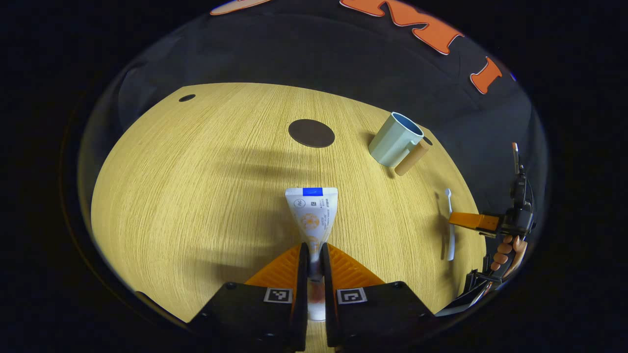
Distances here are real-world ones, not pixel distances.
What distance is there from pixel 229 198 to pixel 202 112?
10.98 inches

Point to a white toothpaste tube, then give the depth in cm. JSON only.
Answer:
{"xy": [312, 211], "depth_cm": 13.3}

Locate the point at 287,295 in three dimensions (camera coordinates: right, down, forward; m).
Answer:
(-0.014, 0.070, 0.062)

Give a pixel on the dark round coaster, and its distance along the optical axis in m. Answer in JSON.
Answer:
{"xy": [311, 133], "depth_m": 0.308}

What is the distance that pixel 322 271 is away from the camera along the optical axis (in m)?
0.108

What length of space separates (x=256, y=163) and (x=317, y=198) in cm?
14.0

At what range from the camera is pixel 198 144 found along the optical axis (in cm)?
22.0

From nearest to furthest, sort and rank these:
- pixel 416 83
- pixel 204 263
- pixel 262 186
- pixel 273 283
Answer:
pixel 273 283 < pixel 204 263 < pixel 262 186 < pixel 416 83

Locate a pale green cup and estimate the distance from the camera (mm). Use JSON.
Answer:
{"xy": [395, 138], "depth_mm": 260}

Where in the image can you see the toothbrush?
(451, 248)

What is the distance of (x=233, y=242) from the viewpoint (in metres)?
0.154

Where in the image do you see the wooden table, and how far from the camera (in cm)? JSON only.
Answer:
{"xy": [196, 186], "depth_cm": 17.8}

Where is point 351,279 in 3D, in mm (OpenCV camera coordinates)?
(25, 77, 84)

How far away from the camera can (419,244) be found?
212 mm

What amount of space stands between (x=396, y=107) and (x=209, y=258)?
0.689 meters

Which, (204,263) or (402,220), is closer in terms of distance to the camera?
(204,263)

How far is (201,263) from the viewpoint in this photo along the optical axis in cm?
12.5

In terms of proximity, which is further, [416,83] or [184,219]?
[416,83]

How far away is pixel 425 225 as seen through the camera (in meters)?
0.241

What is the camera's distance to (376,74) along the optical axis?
401 millimetres

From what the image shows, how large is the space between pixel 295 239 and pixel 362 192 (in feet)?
0.447

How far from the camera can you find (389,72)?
0.371m
